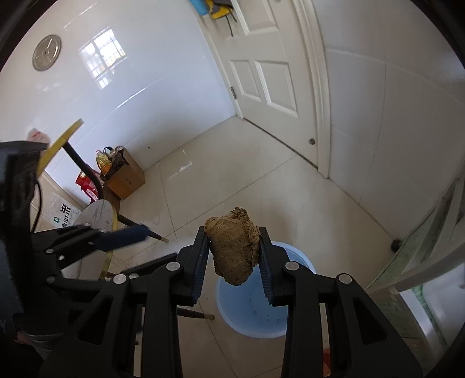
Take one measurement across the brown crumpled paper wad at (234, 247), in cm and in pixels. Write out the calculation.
Actual size ≈ 2.9 cm
Endpoints: (212, 253), (259, 241)
Apparent size = √((259 - 212)² + (253 - 241)²) = 49 px
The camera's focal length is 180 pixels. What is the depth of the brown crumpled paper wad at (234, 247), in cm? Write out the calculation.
Distance from the camera = focal length × actual size / apparent size = 180 × 2.9 / 49 = 10.7 cm
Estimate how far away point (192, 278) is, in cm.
7.1
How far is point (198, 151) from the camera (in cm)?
124.9
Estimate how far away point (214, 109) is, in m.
1.316
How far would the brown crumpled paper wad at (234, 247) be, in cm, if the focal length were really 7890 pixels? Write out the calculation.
Distance from the camera = focal length × actual size / apparent size = 7890 × 2.9 / 49 = 467.0 cm
